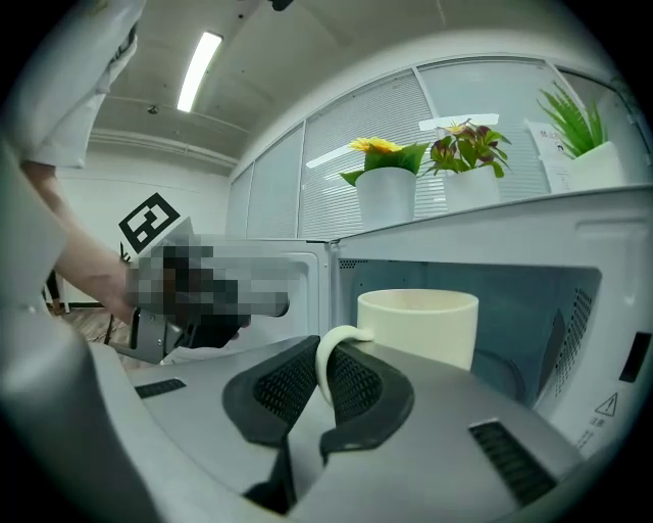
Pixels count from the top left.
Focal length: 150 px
camera depth of the cream cup @ (417, 325)	7.5 cm
sensor-to-point at (230, 288) distance	10.9 cm
the point at (265, 313) compared to the point at (317, 192), nearer	the point at (265, 313)
